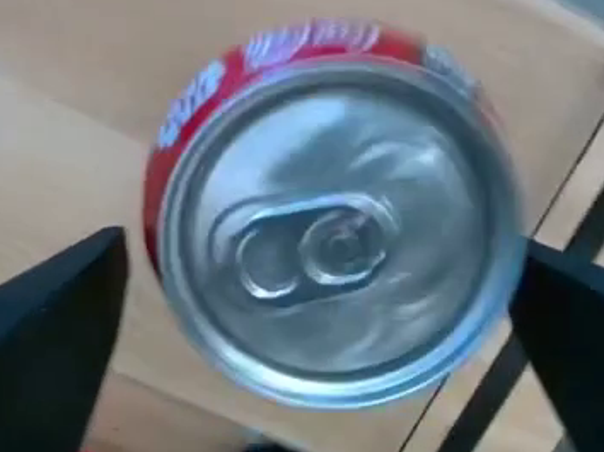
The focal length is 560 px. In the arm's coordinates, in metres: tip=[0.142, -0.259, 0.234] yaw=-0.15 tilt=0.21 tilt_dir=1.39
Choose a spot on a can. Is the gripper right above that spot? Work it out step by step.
Can: at (333, 205)
Going straight down, the gripper lands at: (328, 257)
Gap right in the image ≈ -0.001 m
Gap up in the image ≈ 0.016 m
Image right, in the arm's axes = (cos(yaw), sin(yaw)) = (cos(-0.15), sin(-0.15)) = (0.989, -0.149)
Image up, in the arm's axes = (-sin(yaw), cos(yaw)) = (0.149, 0.989)
Move = gap right × image right + gap up × image up = -0.001 × (0.989, -0.149) + 0.016 × (0.149, 0.989) = (0.001, 0.016) m
Goal = tip + move = (0.142, -0.259) + (0.001, 0.016) = (0.143, -0.243) m
Length of the move = √(0.001² + 0.016²) = 0.016 m
Lined up (within 0.02 m)? 0.016 < 0.02, so yes
